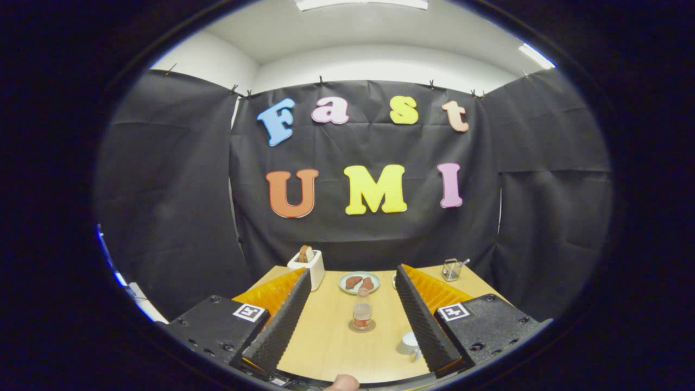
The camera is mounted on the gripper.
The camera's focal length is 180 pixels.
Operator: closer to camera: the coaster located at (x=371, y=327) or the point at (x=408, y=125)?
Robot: The coaster located at (x=371, y=327)
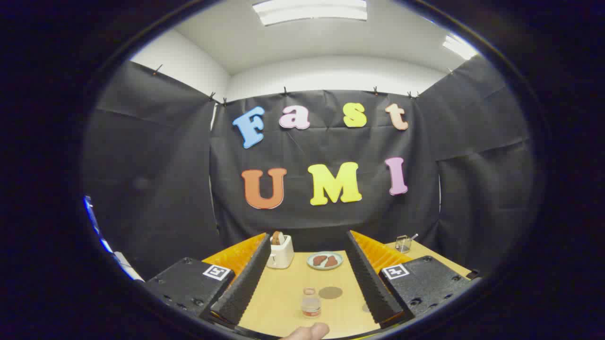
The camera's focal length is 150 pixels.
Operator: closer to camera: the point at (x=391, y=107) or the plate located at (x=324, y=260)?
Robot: The plate located at (x=324, y=260)
